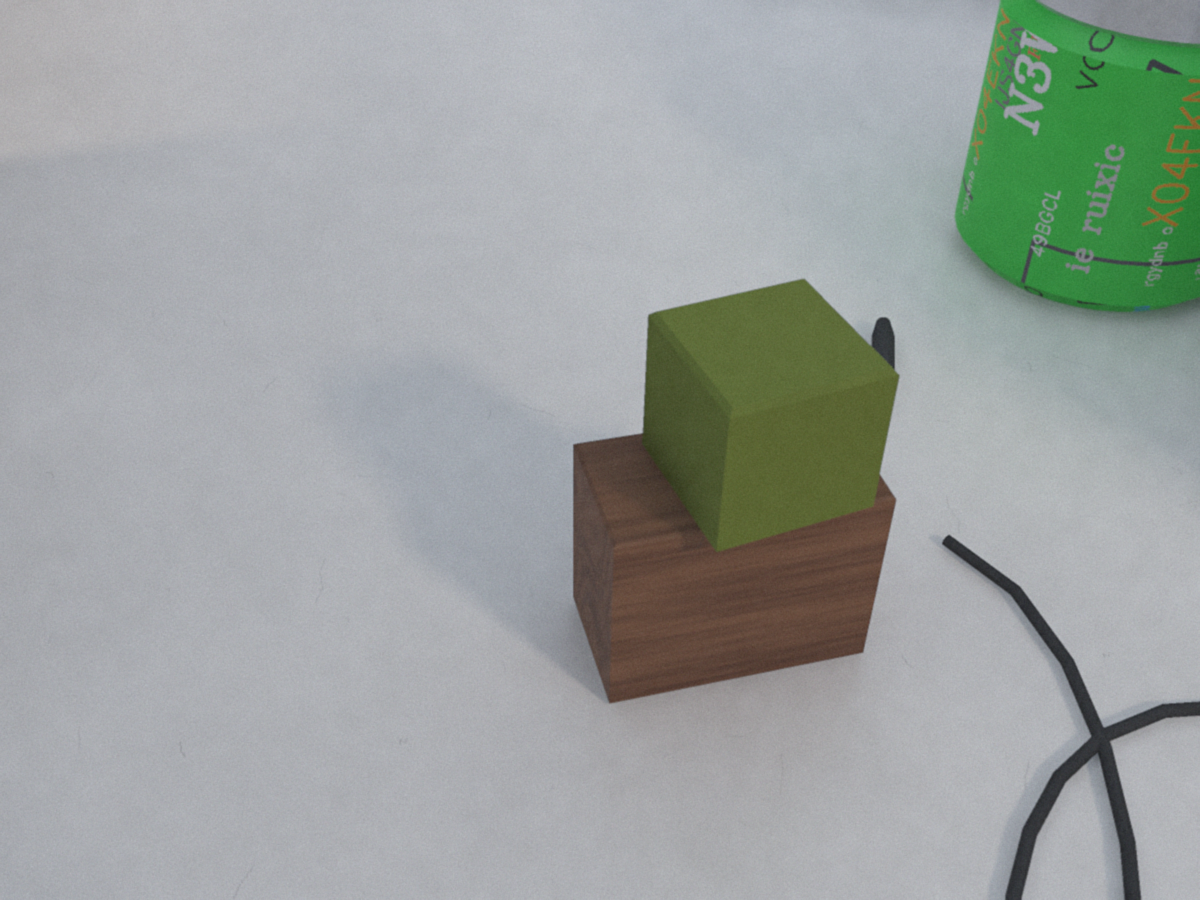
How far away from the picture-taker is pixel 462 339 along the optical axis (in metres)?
0.370

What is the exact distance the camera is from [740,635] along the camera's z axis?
266 millimetres

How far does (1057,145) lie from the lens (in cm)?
35.8

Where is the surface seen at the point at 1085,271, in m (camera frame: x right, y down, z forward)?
(0.140, -0.052, 0.373)

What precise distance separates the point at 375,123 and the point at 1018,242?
233mm

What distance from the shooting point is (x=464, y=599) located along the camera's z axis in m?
0.292

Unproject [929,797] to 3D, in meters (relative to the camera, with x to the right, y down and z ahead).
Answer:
(0.065, 0.068, 0.253)

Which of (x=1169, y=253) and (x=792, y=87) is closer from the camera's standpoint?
(x=1169, y=253)

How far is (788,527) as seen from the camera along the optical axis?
0.241m

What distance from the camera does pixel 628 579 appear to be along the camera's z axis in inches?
9.69

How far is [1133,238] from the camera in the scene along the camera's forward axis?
36.3 cm

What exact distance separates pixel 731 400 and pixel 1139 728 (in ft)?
0.391

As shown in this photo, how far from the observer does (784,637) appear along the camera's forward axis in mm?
270

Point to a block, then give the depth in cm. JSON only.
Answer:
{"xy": [765, 411], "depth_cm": 21.9}

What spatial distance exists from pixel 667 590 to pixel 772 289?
6.1cm

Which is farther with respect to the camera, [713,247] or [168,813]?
[713,247]

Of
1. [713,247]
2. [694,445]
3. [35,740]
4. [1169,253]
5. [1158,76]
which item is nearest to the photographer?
[694,445]
